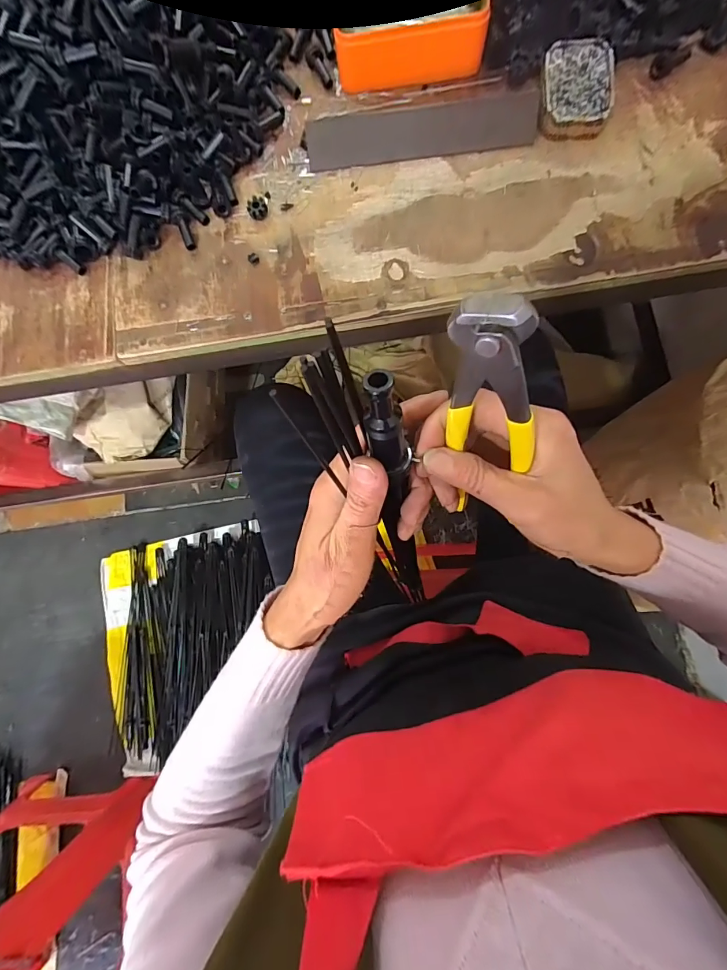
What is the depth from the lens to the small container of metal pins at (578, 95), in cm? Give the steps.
Edges: (577, 39), (577, 138)
Actual span across the view ≈ 9.3 cm
Span in the image = 138 − 39 = 99 px
Focal length ≈ 420 px
Distance = focal length × actual span ÷ span in the image = 420 × 9.3 ÷ 99 = 39.5 cm
